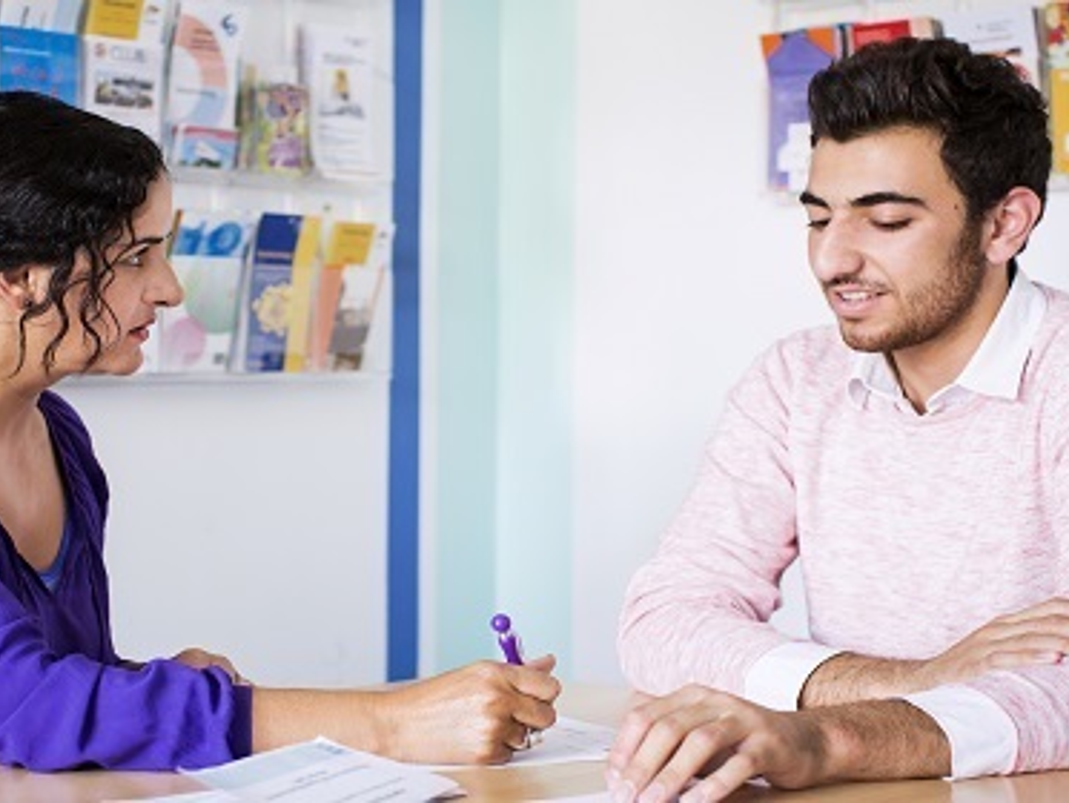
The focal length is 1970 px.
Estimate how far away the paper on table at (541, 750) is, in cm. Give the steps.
Endpoints: (423, 766), (608, 751)
Physical size ~ 17.6 cm
Size in pixels = sqrt((608 - 423)**2 + (766 - 751)**2) = 186 px
Depth = focal length * physical size / size in pixels = 1970 * 17.6 / 186 = 186.4 cm
